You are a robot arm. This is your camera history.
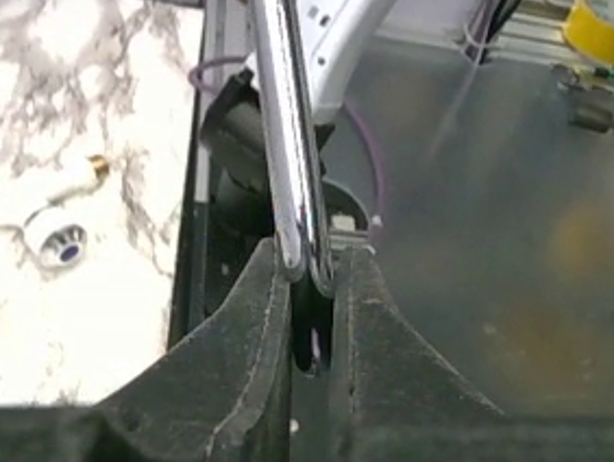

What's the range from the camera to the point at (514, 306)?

28.7 in.

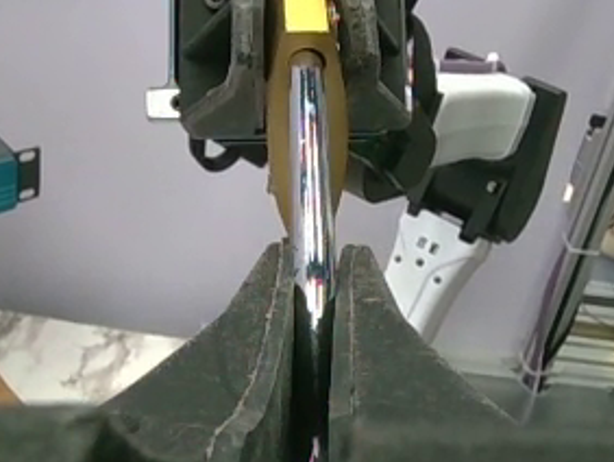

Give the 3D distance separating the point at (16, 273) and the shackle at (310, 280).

34.8 in.

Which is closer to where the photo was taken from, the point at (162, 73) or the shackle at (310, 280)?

The shackle at (310, 280).

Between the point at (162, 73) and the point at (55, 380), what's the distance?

12.7 in.

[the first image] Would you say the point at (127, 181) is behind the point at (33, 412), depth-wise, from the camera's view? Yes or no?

Yes.

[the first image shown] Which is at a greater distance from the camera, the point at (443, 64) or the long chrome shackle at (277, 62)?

The point at (443, 64).

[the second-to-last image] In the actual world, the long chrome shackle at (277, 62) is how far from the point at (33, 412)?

3.6 in.

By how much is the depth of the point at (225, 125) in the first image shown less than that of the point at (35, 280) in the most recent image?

14.1 in.

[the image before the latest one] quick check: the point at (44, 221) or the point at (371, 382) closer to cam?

The point at (371, 382).

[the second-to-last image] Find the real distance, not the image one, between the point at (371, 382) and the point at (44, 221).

22.8 in.

